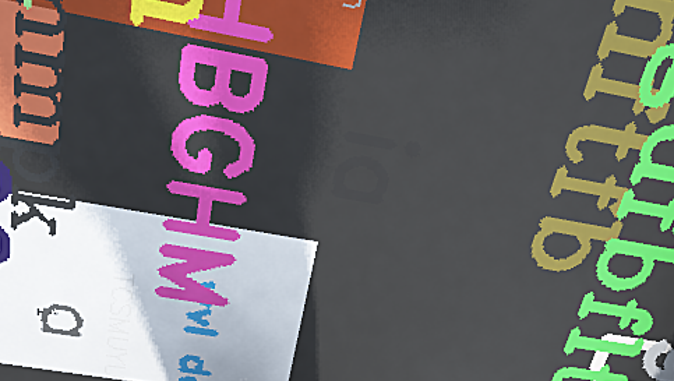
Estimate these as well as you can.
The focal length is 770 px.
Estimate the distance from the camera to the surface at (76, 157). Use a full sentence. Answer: The camera is separated from the surface at (76, 157) by 11.2 centimetres.
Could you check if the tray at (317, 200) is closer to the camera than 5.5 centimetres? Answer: No.
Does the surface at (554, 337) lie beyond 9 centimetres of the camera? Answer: Yes.
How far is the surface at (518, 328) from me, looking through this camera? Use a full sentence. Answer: The z-distance from the camera to the surface at (518, 328) is 12.5 centimetres.
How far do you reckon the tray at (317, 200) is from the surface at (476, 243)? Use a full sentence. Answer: As the crow flies, the tray at (317, 200) to the surface at (476, 243) is 2.6 centimetres.
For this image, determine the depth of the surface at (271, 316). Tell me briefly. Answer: The surface at (271, 316) sits 12.3 centimetres from the camera.
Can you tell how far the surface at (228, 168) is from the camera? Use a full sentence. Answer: Judging by eye, the surface at (228, 168) is 11.3 centimetres from the camera.
